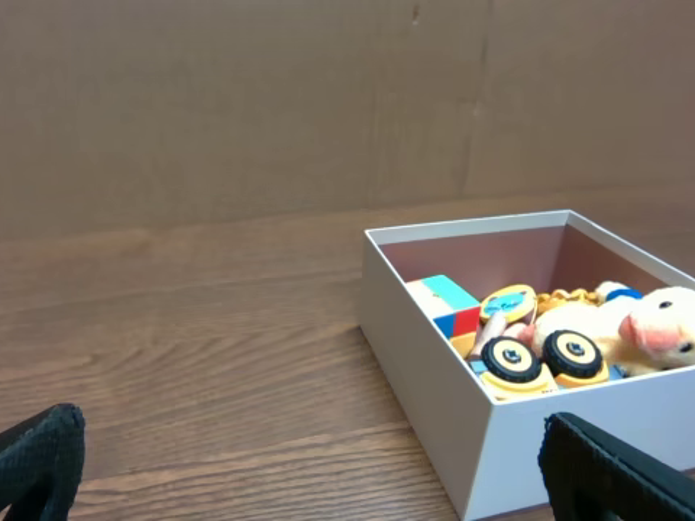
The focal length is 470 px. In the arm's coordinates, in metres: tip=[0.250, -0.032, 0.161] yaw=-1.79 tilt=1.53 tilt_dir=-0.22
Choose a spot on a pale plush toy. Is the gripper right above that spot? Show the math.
Pale plush toy: pixel (666, 330)
Going straight down, the gripper lands: below the picture
Offset right in the picture ≈ 0.206 m
Offset up in the picture ≈ 0.151 m
Picture right, in the arm's axes = (cos(yaw), sin(yaw)) = (cos(-1.79), sin(-1.79)) = (-0.217, -0.976)
Picture up, in the arm's axes = (-sin(yaw), cos(yaw)) = (0.976, -0.217)
Move = offset right * picture right + offset up * picture up = 0.206 * (-0.217, -0.976) + 0.151 * (0.976, -0.217) = (0.103, -0.234) m
New position = tip + move = (0.250, -0.032) + (0.103, -0.234) = (0.353, -0.266) m
Distance to move = sqrt(0.103^2 + (-0.234)^2) = 0.256 m
Lined up (within 0.02 m)? 0.256 >= 0.02, so no
